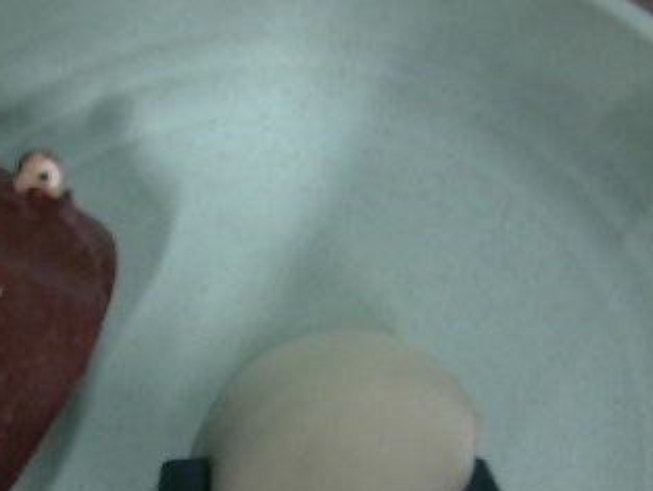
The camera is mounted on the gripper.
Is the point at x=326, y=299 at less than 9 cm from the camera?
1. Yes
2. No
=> 2.
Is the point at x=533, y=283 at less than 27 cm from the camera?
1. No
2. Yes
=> 2.
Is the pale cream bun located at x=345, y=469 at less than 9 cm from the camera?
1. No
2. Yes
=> 1.
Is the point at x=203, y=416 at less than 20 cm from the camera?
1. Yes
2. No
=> 1.
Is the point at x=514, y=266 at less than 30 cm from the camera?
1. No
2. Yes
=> 2.
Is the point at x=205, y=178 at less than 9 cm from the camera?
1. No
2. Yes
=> 1.
